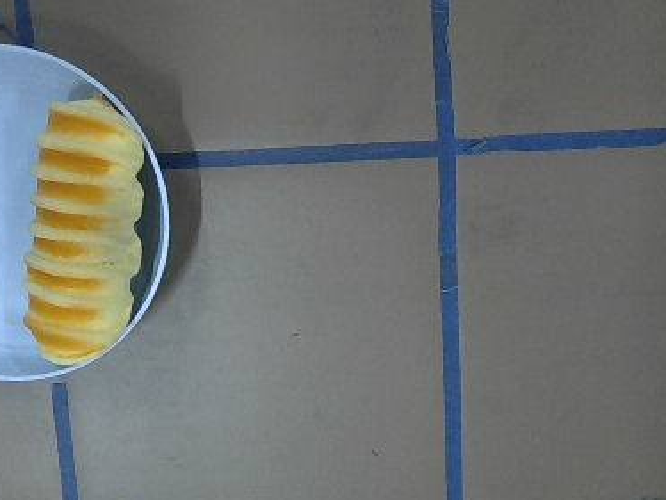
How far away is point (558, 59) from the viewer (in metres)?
0.47

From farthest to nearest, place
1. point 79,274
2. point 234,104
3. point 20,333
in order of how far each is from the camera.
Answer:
point 20,333
point 234,104
point 79,274

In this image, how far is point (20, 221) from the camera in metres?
0.51

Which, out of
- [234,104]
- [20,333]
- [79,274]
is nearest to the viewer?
[79,274]

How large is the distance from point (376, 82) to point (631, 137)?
147 millimetres

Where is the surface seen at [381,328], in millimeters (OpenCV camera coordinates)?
(29, 47, 502)

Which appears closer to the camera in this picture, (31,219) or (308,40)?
(308,40)

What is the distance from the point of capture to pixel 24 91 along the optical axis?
0.49 metres

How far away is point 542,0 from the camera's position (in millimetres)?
460

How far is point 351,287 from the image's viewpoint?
19.67 inches

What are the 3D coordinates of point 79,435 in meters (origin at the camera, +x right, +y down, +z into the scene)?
(-0.163, 0.119, 0.532)

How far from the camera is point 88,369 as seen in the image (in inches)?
20.63

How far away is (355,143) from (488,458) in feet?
0.69

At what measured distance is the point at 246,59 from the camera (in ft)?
1.57

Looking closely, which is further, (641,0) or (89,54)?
(89,54)

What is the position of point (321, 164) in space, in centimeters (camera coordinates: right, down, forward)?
(-0.7, -5.0, 48.7)

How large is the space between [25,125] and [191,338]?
0.538 feet

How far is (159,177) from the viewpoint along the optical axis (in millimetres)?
467

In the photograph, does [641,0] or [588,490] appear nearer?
[641,0]

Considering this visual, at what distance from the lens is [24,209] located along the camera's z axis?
506 millimetres

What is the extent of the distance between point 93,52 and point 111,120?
6.4 centimetres

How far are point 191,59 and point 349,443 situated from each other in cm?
25.3

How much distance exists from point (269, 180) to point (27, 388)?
0.21 metres
